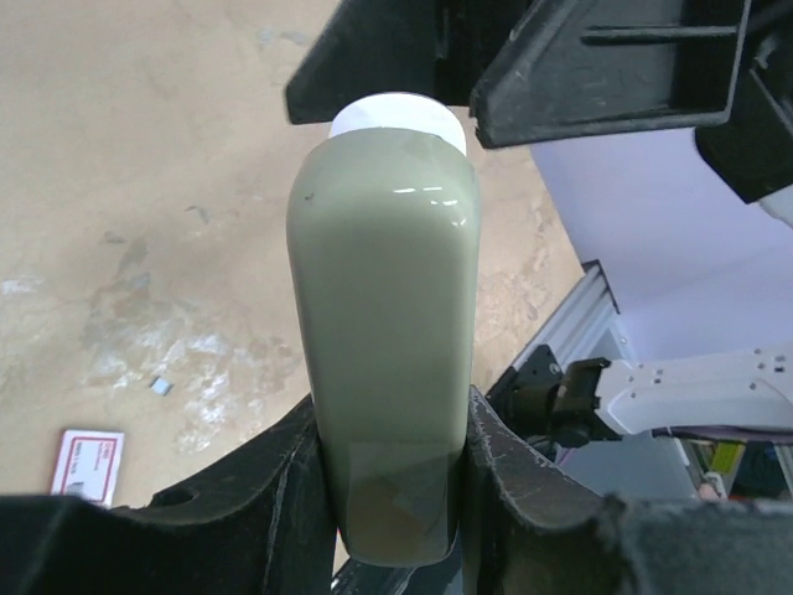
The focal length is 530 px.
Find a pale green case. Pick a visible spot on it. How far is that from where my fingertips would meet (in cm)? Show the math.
Where the fingertips would meet: at (400, 389), depth ≈ 14.8 cm
Pale green case: at (385, 310), depth ≈ 7.7 cm
Forward = object depth − fingertip depth = 7.7 − 14.8 = -7.1 cm
Right of the fingertips ≈ 0.2 cm
Down from the fingertips ≈ -2.3 cm
Total distance = √(forward² + right² + down²) = √((-7.1)² + 0.2² + (-2.3)²) = 7.5 cm
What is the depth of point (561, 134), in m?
0.13
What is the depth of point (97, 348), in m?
0.38
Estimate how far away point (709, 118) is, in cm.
14.5
